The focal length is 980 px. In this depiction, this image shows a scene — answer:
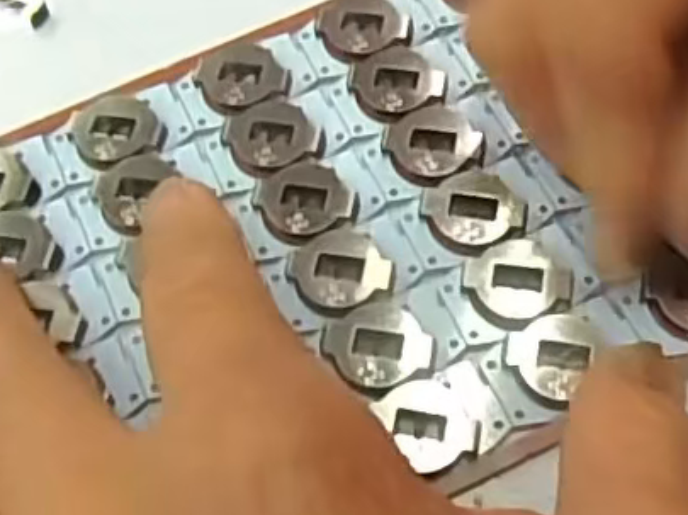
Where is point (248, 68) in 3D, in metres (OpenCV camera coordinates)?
(-0.021, -0.042, 0.221)

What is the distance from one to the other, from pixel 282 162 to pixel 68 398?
8.1 cm

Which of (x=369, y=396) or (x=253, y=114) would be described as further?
(x=253, y=114)

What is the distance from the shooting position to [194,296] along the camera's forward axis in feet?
0.494

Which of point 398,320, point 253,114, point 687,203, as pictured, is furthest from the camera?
point 253,114

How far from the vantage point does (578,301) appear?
0.191 metres

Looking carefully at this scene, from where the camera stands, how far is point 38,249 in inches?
8.05

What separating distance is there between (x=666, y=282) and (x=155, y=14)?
0.136 m

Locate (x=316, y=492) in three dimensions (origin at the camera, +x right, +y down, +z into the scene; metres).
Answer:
(-0.003, 0.026, 0.108)

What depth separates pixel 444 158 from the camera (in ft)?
0.671

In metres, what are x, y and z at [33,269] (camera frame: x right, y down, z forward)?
(-0.064, 0.002, 0.204)

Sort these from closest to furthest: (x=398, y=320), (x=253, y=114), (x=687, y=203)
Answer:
1. (x=687, y=203)
2. (x=398, y=320)
3. (x=253, y=114)

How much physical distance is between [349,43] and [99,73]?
0.195 feet

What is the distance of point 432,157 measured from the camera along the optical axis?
20.5 centimetres

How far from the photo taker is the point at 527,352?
0.184m

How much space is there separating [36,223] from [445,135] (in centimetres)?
8.9

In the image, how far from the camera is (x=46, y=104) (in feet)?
0.746

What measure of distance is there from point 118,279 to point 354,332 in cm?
5.2

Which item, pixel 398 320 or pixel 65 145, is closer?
pixel 398 320

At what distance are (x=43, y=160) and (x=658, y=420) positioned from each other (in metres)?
0.143

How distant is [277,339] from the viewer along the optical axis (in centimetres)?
13.8

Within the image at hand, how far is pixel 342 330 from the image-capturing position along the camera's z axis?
0.190 m
